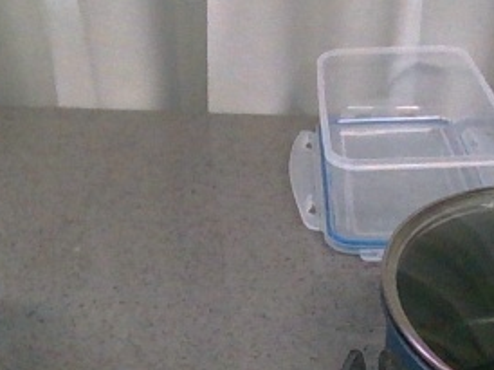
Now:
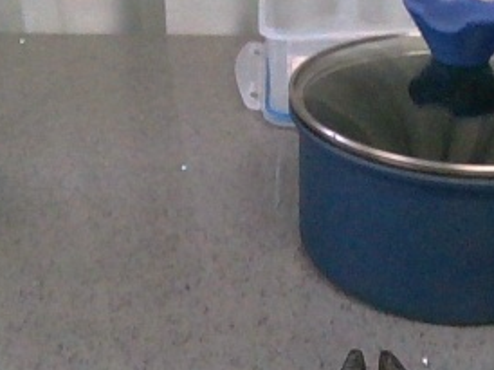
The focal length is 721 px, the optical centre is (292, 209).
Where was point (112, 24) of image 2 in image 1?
[151, 98]
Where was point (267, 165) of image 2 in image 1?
[333, 306]
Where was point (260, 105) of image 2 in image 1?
[320, 225]
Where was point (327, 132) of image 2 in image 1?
[434, 362]
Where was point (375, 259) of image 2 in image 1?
out of view
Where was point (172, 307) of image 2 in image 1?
out of view
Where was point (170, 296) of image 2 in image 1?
out of view
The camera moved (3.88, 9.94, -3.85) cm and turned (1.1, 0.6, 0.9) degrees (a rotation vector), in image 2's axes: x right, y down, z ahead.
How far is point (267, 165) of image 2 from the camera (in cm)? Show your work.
In image 1: (333, 306)
Lens distortion: small
Corrected for the turn = (333, 306) rotated by (-1.1, -0.6, -0.9) degrees = (327, 319)
Disparity in y = 319 - 165 = 154 px
Pixels from centre = 319 - 209 = 110 px
Depth = (focal length * move down - pixels from centre * move ahead) / disparity = (721 * 9.94 - 110 * (-3.85)) / 154 = (7166.74 - (-423.5)) / 154 = 7590.24 / 154 = 49.3 cm
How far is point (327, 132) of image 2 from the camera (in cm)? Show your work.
In image 1: (434, 362)
Lens distortion: small
Corrected for the turn = (434, 362) rotated by (-1.1, -0.6, -0.9) degrees = (429, 374)
Disparity in y = 374 - 132 = 242 px
Pixels from centre = 374 - 209 = 165 px
Depth = (focal length * move down - pixels from centre * move ahead) / disparity = (721 * 9.94 - 165 * (-3.85)) / 242 = (7166.74 - (-635.25)) / 242 = 7801.99 / 242 = 32.2 cm
